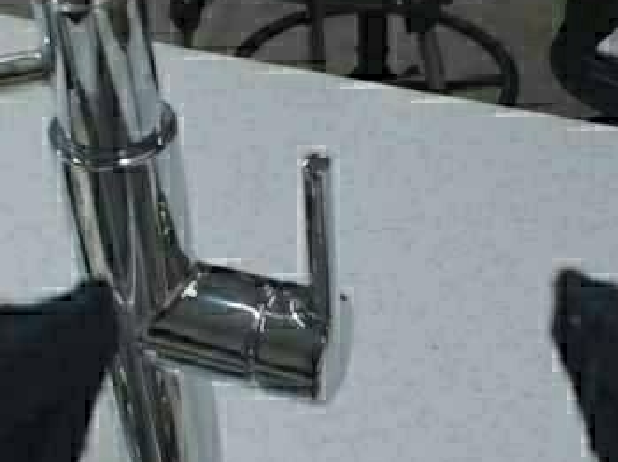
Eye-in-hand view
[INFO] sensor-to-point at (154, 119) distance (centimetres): 33.8
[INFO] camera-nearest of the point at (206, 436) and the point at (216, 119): point at (206, 436)
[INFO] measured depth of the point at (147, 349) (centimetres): 36.6
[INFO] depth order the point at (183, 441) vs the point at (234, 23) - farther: point at (234, 23)
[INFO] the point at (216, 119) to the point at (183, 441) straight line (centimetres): 37.7
